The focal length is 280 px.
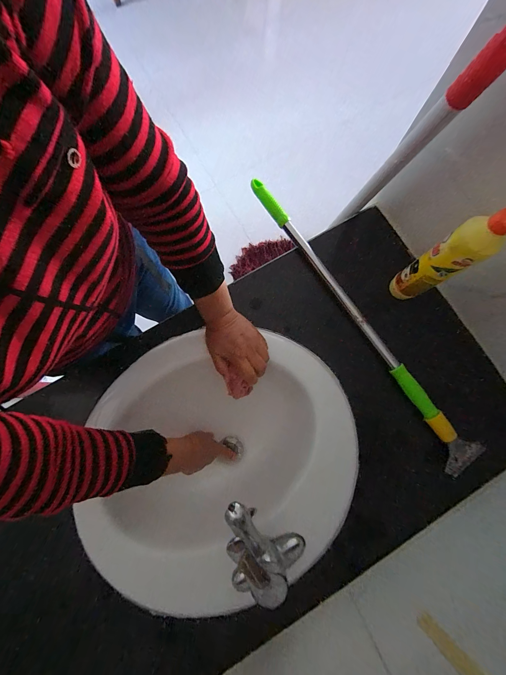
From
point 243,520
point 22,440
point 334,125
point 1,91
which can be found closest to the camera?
point 1,91

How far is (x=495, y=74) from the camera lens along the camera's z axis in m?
0.28

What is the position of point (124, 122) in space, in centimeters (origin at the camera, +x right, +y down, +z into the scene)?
(-10.7, -17.8, 22.9)

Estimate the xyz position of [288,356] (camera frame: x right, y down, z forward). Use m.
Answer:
(0.066, 0.036, 0.512)

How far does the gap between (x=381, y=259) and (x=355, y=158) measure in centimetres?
162.5

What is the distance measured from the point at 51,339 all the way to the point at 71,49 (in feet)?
0.69

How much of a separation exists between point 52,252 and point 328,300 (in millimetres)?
449

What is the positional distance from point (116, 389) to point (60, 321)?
11.06 inches

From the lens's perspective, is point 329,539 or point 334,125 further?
point 334,125

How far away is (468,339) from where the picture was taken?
0.52 m

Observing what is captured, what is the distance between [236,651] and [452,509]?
0.41 metres

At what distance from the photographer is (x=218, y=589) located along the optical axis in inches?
16.94

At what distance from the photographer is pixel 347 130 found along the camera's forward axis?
71.38 inches

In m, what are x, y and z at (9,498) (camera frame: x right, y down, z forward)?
(-0.230, 0.153, 0.261)

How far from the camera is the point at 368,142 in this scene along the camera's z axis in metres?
1.79

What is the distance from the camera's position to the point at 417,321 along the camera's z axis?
0.55 m

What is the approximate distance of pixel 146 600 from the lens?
0.43m

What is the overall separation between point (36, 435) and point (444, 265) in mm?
550

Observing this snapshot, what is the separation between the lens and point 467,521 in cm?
43.4

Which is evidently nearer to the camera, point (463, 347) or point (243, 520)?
point (243, 520)

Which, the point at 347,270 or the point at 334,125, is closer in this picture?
the point at 347,270

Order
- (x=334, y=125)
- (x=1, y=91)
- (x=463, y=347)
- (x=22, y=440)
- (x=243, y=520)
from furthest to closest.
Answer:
(x=334, y=125)
(x=463, y=347)
(x=243, y=520)
(x=22, y=440)
(x=1, y=91)

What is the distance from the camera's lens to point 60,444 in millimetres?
308
